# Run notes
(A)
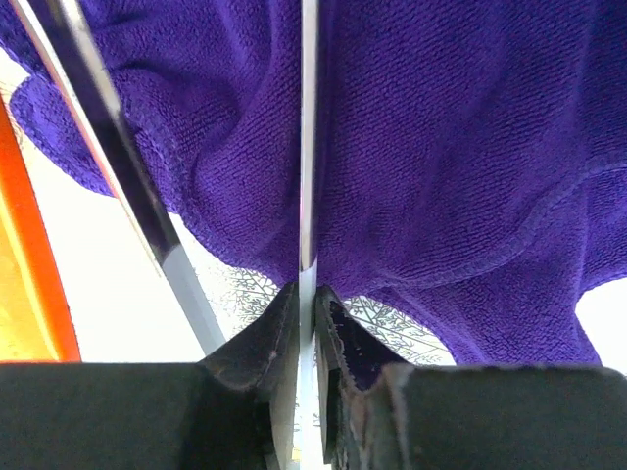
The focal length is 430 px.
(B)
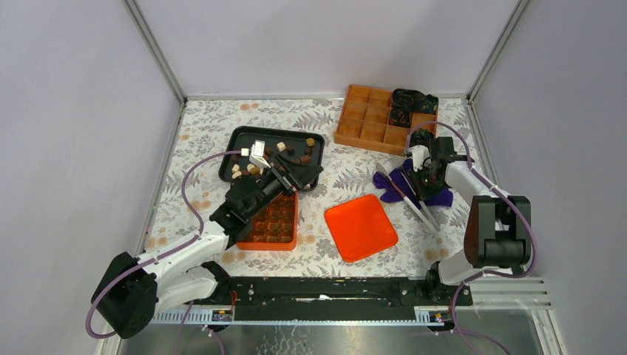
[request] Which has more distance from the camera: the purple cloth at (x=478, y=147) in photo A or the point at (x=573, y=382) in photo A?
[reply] the purple cloth at (x=478, y=147) in photo A
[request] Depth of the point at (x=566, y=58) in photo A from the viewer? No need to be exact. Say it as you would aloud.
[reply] ten centimetres
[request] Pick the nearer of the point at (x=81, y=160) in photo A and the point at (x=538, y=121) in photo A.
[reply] the point at (x=538, y=121) in photo A
